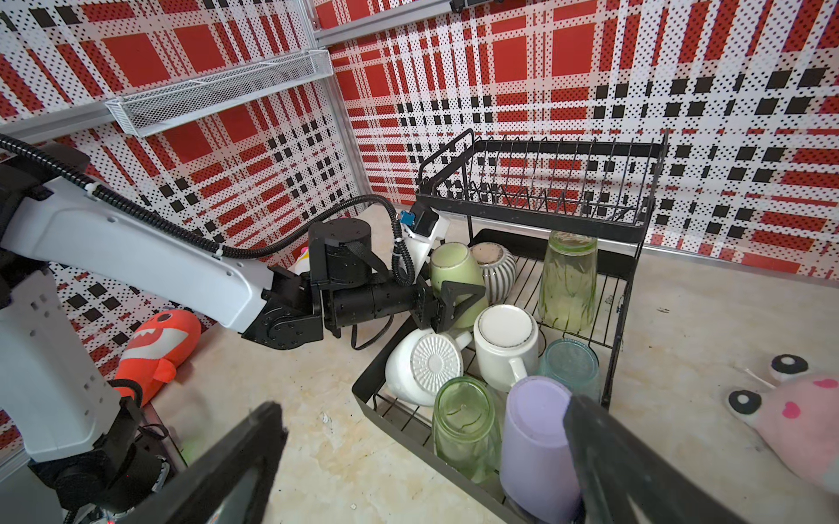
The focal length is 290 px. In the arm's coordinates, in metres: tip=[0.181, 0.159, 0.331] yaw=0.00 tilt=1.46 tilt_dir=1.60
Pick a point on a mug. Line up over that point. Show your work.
Mug: pixel (452, 260)
Going straight down, the gripper lands: below the image
Error right in the image: about 0.011 m
Error up in the image: about 0.285 m
Image right, in the arm's axes = (cos(yaw), sin(yaw)) = (cos(0.00), sin(0.00)) = (1.000, 0.000)
Image up, in the arm's axes = (-sin(yaw), cos(yaw)) = (0.000, 1.000)
Move = error right * image right + error up * image up = 0.011 * (1.000, 0.000) + 0.285 * (0.000, 1.000) = (0.011, 0.285) m
Target = tip + move = (0.181, 0.159) + (0.011, 0.285) = (0.192, 0.444) m
Length of the move = sqrt(0.011^2 + 0.285^2) = 0.285 m
Already lined up (within 0.02 m)? 0.285 >= 0.02, so no
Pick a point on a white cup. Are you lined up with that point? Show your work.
White cup: pixel (505, 324)
Going straight down, the gripper lands: below the image
Error right in the image: about 0.067 m
Error up in the image: about 0.230 m
Image right, in the arm's axes = (cos(yaw), sin(yaw)) = (cos(0.00), sin(0.00)) = (1.000, 0.000)
Image up, in the arm's axes = (-sin(yaw), cos(yaw)) = (0.000, 1.000)
Move = error right * image right + error up * image up = 0.067 * (1.000, 0.000) + 0.230 * (0.000, 1.000) = (0.067, 0.230) m
Target = tip + move = (0.181, 0.159) + (0.067, 0.230) = (0.248, 0.389) m
Length of the move = sqrt(0.067^2 + 0.230^2) = 0.240 m
Lined up (within 0.02 m)? 0.240 >= 0.02, so no
